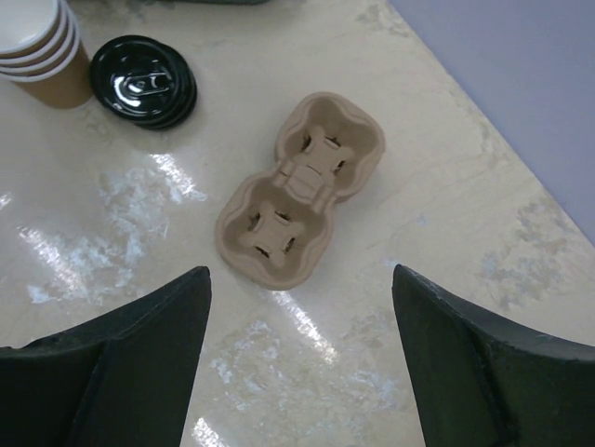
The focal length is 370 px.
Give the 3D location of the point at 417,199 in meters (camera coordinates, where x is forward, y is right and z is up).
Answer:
(0.469, 0.145, 0.038)

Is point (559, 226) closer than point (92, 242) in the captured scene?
No

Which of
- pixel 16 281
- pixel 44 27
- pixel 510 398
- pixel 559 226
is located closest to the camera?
pixel 510 398

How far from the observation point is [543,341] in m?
0.07

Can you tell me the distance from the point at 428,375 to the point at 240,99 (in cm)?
40.6

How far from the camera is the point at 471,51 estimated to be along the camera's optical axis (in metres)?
0.46

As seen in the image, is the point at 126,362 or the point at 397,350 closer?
the point at 126,362

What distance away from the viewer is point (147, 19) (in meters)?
0.43

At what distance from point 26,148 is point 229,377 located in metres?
0.33

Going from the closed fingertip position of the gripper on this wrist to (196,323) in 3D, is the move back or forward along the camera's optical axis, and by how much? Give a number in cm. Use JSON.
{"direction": "back", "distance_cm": 2.2}

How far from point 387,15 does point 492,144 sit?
0.23m

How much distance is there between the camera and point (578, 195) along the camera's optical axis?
1.585 ft

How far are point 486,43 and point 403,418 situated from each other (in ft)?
1.51

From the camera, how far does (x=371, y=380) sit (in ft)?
1.40

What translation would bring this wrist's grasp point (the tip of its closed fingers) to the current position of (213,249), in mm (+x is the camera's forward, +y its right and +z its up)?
(262, -101, -4)

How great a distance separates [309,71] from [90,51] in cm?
25.5

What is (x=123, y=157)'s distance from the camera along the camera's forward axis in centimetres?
40.5

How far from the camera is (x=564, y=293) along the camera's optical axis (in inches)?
19.46

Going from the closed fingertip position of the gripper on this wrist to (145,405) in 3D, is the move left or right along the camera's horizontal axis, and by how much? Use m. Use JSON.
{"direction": "left", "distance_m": 0.037}

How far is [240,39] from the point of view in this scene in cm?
45.2

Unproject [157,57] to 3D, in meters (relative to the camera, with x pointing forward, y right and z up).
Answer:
(0.382, -0.155, 0.181)

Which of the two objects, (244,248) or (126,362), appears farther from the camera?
(244,248)

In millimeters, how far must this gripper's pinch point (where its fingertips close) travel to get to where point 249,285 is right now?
274

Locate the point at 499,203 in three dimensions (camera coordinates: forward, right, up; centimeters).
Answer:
(49.4, 26.5, 3.5)

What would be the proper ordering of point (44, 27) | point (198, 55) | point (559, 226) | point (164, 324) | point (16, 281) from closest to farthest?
point (164, 324)
point (44, 27)
point (16, 281)
point (198, 55)
point (559, 226)

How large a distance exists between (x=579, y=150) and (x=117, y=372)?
54.0 centimetres

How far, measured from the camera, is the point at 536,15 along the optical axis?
381 millimetres
